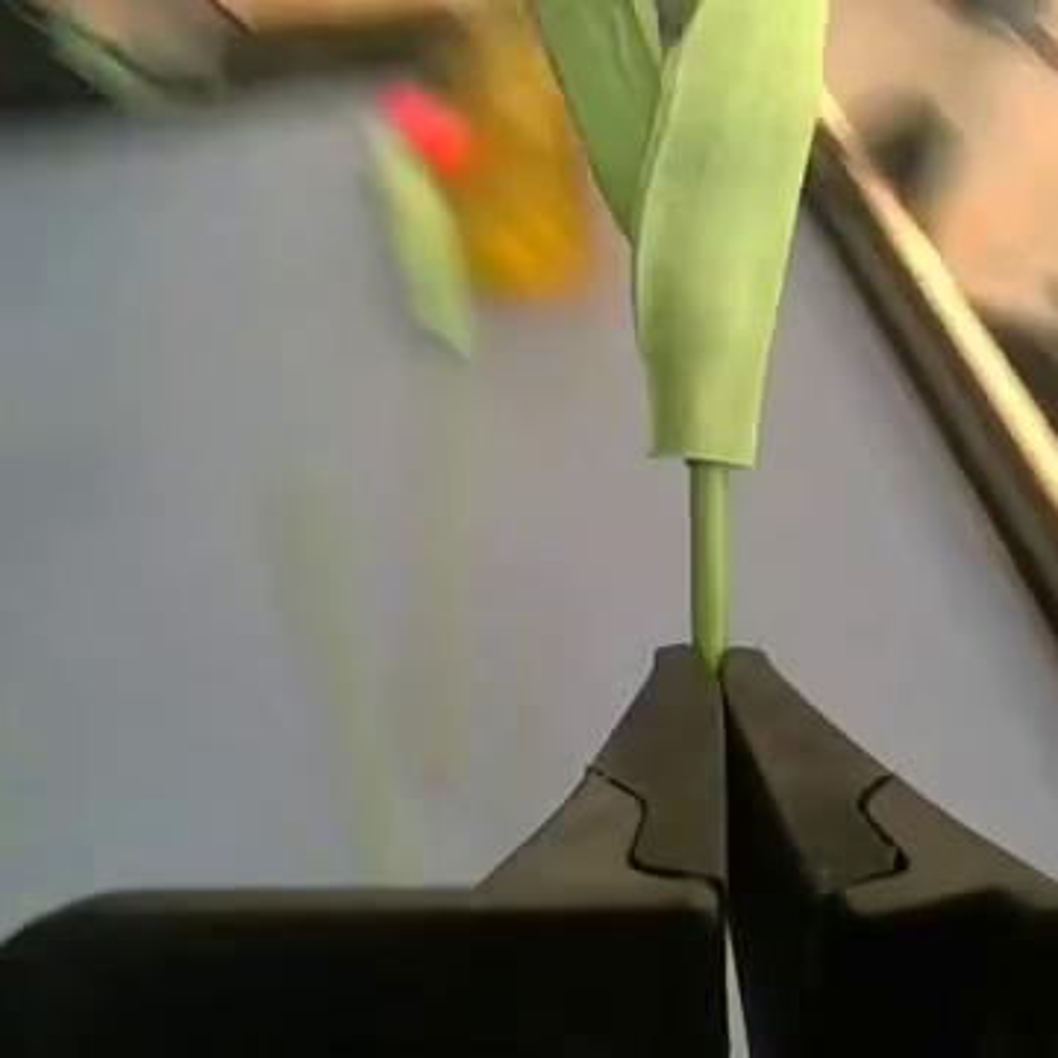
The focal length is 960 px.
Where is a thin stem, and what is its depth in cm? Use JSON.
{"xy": [706, 471], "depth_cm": 10.9}
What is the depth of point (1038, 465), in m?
0.379
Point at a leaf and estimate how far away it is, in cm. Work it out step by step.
Pixel: (739, 107)
Opposite edges: (642, 209), (792, 237)
Span in pixels = √((792 − 642)² + (237 − 209)²) = 153 px
Actual span ≈ 1.7 cm
Depth = focal length × actual span ÷ span in pixels = 960 × 1.7 ÷ 153 = 10.7 cm
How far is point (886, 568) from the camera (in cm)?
35.9
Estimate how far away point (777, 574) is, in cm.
35.8
